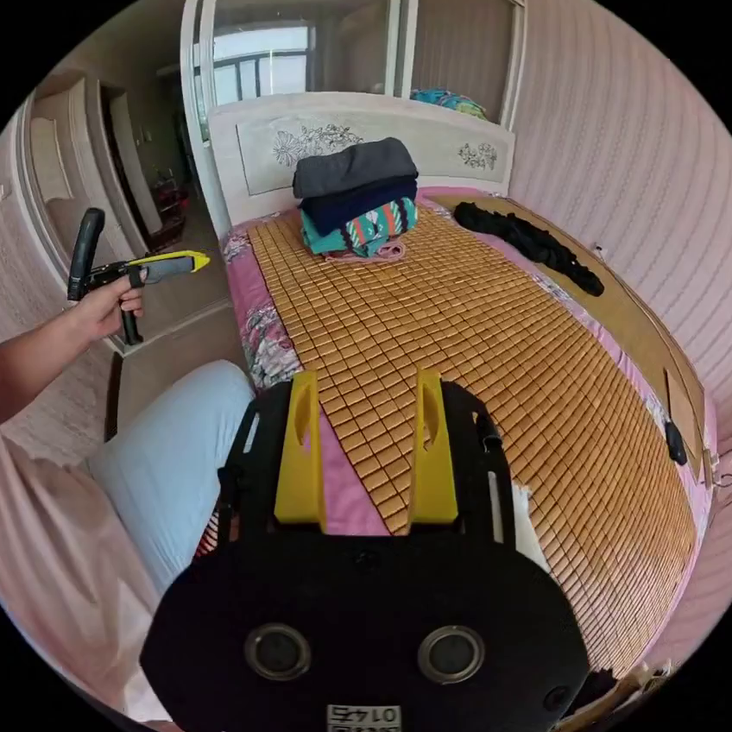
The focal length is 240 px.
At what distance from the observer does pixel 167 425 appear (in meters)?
0.281

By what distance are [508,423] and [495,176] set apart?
1.704 m

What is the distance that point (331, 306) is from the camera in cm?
53.2

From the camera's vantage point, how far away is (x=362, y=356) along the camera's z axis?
0.454 meters

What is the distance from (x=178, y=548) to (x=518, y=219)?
1.521m

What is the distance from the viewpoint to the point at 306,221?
55.3cm

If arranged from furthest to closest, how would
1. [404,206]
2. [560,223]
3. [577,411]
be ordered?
[560,223]
[404,206]
[577,411]

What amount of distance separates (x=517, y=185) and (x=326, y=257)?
1645 mm

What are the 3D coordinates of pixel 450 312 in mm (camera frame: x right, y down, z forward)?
(197, -125, 540)

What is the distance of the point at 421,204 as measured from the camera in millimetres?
981

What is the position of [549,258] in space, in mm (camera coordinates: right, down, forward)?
(739, -437, 756)

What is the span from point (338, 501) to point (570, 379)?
0.566m

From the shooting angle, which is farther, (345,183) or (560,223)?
(560,223)

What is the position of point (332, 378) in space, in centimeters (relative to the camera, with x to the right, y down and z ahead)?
(-5.9, 2.2, 42.4)

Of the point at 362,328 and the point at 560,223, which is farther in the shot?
the point at 560,223

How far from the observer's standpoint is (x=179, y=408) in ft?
1.007

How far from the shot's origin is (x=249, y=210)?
0.815 meters

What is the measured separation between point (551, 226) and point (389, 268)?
136.7cm

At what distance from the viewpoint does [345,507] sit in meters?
0.309

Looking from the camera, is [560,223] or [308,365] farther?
[560,223]

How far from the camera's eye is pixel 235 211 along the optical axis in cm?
78.9

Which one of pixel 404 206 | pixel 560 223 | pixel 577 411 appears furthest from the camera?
pixel 560 223

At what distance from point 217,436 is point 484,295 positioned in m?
0.687
